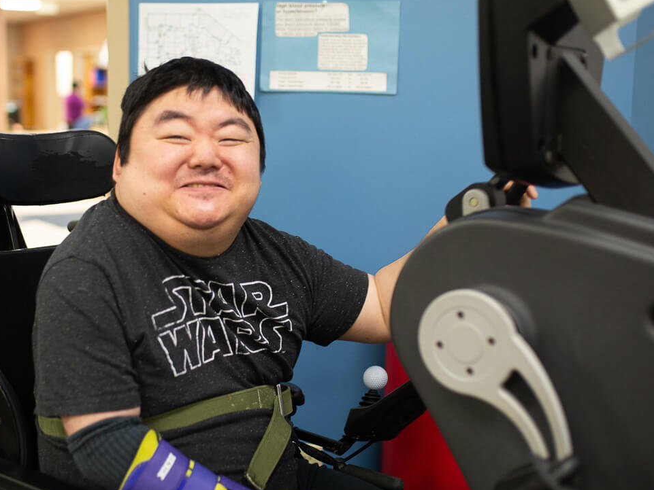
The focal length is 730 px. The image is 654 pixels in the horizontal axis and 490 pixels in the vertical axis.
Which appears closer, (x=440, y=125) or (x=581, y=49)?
(x=581, y=49)

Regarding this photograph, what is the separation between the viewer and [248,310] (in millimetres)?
1185

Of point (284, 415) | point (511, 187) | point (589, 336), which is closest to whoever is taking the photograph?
point (589, 336)

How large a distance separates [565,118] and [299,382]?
1395 millimetres

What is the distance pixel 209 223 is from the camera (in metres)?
1.07

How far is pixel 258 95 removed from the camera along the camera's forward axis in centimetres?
189

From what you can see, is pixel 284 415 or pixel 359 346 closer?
pixel 284 415

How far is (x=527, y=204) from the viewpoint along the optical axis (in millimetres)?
1116

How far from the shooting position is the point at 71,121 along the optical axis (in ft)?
39.3

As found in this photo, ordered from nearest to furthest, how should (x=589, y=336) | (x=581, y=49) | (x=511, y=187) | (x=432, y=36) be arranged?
1. (x=589, y=336)
2. (x=581, y=49)
3. (x=511, y=187)
4. (x=432, y=36)

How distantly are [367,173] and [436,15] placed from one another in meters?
0.42

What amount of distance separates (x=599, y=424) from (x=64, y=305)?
2.18 ft

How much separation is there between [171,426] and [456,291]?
0.54m

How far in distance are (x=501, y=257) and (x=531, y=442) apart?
0.55ft

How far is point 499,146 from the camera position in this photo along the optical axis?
0.76 meters

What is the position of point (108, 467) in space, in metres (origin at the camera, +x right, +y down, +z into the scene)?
(-0.28, 0.28, 0.91)

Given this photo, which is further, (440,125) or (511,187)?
(440,125)

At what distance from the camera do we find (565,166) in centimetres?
79

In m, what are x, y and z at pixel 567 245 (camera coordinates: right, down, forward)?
(0.21, 0.00, 0.66)

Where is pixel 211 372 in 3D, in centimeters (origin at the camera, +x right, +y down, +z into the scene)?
(-18, 19, 110)

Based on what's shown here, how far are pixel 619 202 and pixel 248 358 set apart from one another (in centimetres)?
63

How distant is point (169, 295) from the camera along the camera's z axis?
1.09 m

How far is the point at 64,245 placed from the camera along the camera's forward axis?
1050 mm
